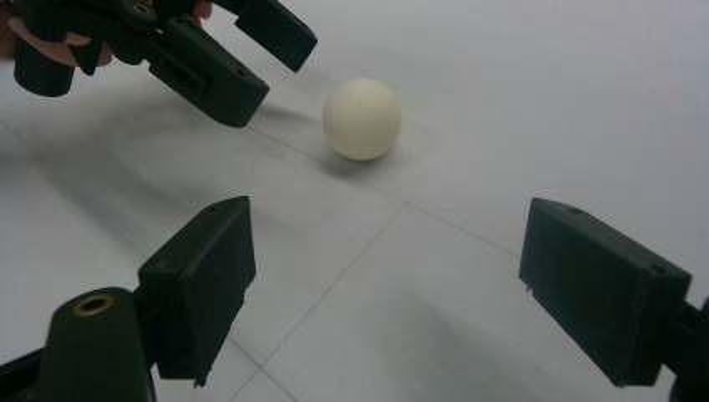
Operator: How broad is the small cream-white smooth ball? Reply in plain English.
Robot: It's about 0.037 m across.
